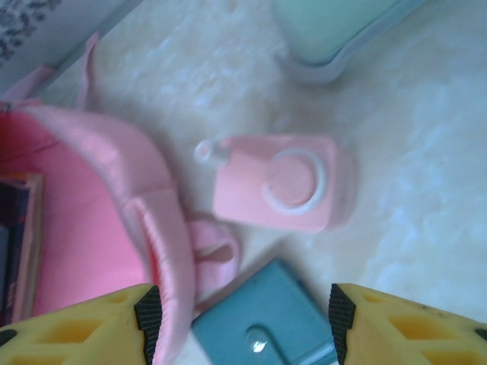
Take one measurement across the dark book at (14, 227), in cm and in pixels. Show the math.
True size ≈ 13.7 cm
Edge pixels: (14, 180), (14, 303)
Size in the image = 303 − 180 = 123 px
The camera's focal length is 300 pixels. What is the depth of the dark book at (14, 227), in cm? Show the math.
Depth = focal length × true size ÷ size in the image = 300 × 13.7 ÷ 123 = 33.4 cm
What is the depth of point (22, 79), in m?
0.47
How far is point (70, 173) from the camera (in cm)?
33.7
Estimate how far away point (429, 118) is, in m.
0.19
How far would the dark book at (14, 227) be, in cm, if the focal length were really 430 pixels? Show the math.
Depth = focal length × true size ÷ size in the image = 430 × 13.7 ÷ 123 = 47.9 cm
